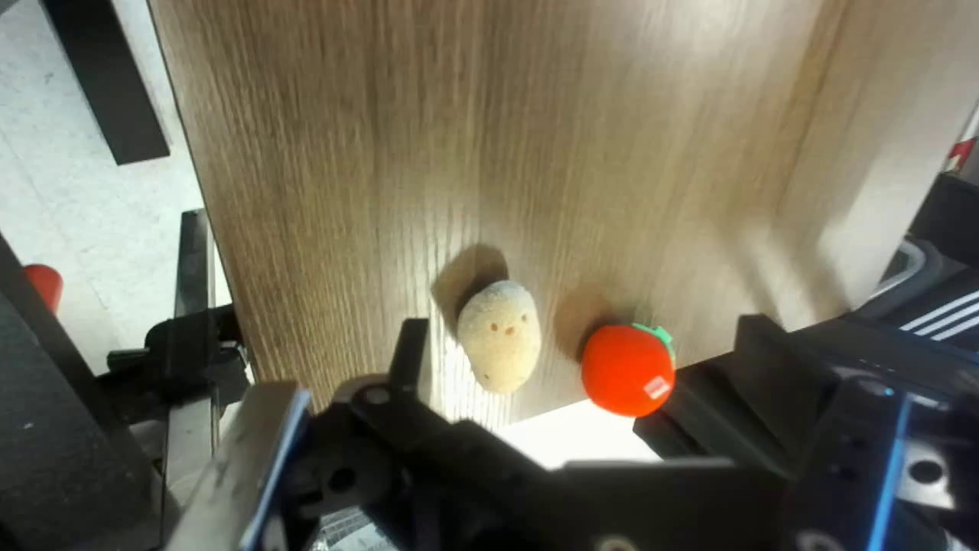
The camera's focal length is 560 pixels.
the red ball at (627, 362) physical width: 0.053 meters
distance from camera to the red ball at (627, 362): 0.308 meters
